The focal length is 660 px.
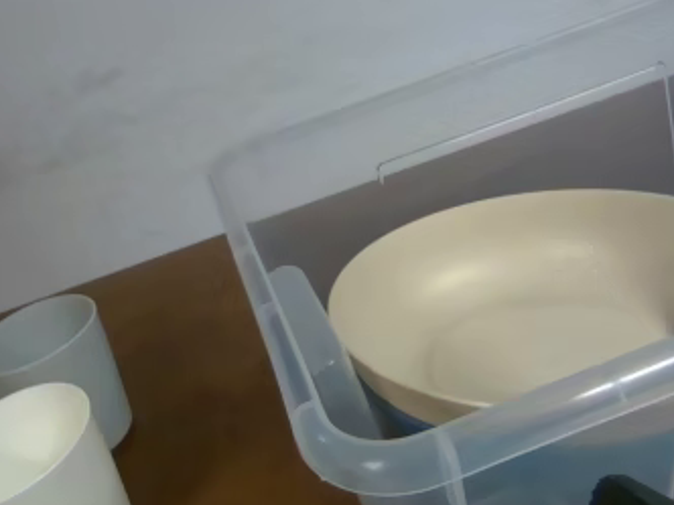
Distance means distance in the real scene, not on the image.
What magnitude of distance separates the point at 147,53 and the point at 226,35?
2.66 inches

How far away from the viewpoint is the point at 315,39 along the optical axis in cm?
57.4

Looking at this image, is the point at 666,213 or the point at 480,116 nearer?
the point at 666,213

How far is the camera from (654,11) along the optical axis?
0.41 meters

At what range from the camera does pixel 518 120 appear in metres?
0.42

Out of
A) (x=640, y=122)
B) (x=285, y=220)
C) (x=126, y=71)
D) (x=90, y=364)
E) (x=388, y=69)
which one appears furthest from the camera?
(x=388, y=69)

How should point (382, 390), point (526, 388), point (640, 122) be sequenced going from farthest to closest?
point (640, 122) > point (526, 388) > point (382, 390)

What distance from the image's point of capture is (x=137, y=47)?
538mm

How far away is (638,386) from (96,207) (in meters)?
0.52

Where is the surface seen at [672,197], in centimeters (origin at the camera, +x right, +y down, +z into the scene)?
(17.4, -2.8, 36.0)

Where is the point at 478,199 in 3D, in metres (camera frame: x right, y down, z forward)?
(0.089, -0.033, 0.432)

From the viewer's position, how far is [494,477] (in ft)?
0.54

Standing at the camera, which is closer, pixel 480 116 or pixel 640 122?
pixel 480 116

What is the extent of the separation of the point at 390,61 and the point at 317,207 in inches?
9.86

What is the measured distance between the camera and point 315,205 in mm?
401

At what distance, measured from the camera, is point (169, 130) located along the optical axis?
570 millimetres

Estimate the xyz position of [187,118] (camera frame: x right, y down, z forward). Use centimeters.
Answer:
(-13.1, -11.6, 57.0)

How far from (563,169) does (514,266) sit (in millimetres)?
90

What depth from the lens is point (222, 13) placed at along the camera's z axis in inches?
21.46

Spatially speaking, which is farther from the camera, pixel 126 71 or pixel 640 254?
pixel 126 71

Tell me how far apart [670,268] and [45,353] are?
347 millimetres

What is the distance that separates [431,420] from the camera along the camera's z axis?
0.844ft

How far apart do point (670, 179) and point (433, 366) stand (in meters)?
0.24
